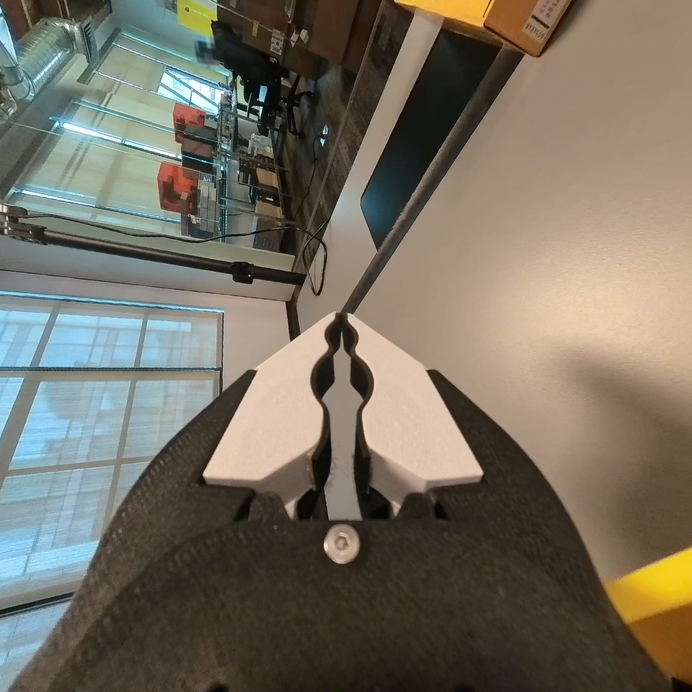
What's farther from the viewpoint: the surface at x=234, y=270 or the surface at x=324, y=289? surface at x=234, y=270
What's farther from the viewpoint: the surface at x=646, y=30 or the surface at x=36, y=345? surface at x=36, y=345
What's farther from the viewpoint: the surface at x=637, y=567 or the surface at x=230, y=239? surface at x=230, y=239
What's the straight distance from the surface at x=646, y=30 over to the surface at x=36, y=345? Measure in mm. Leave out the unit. 3522
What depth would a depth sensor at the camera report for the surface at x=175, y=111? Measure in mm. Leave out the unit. 3918
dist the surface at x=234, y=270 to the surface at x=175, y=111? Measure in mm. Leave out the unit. 4990
